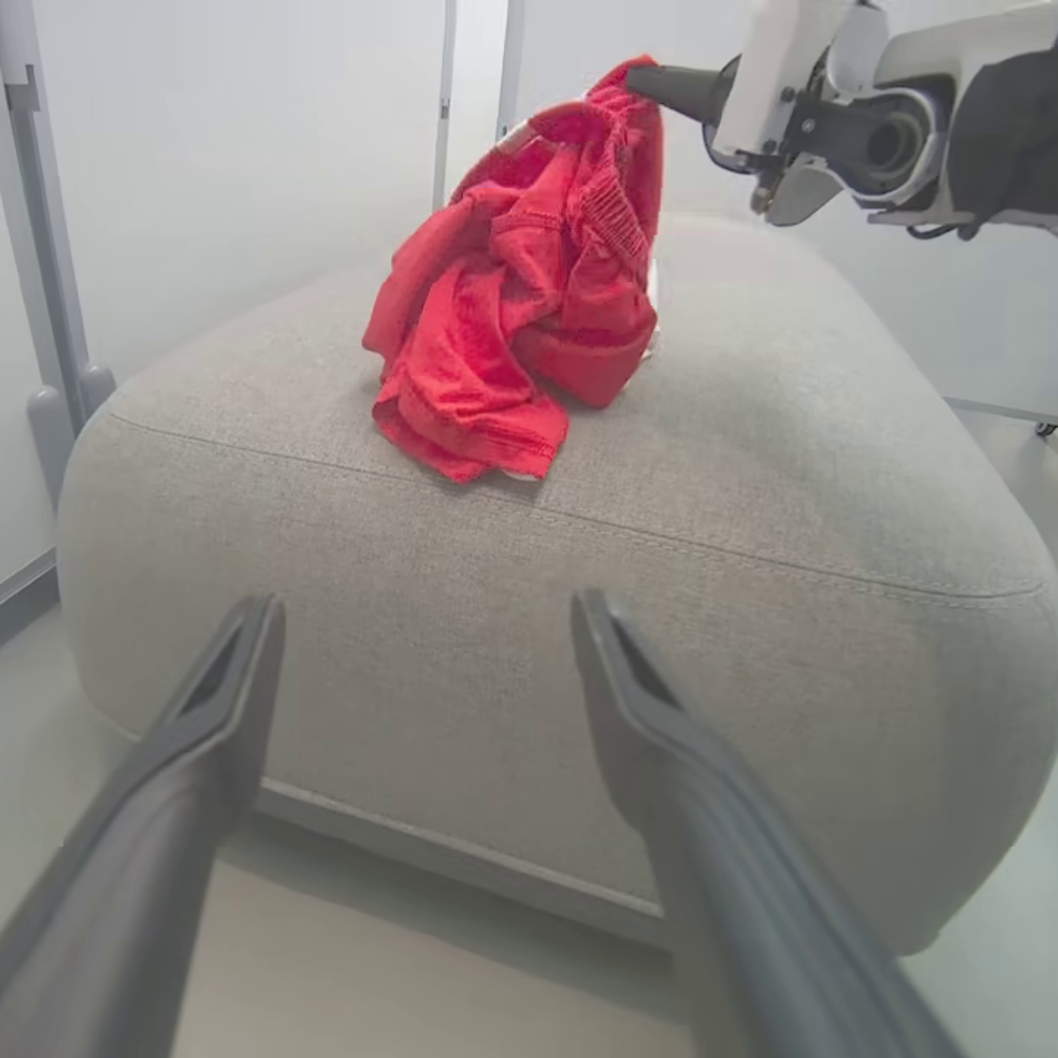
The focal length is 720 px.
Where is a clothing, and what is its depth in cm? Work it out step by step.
Pixel: (515, 306)
Endpoints: (396, 445), (662, 152)
Size in the image = sqrt((662 - 396)^2 + (445 - 152)^2) = 396 px
Physical size: about 19.9 cm
Depth = focal length * physical size / size in the image = 720 * 19.9 / 396 = 36.2 cm
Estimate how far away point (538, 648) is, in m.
0.348
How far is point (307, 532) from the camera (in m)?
0.368
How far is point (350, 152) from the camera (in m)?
1.150
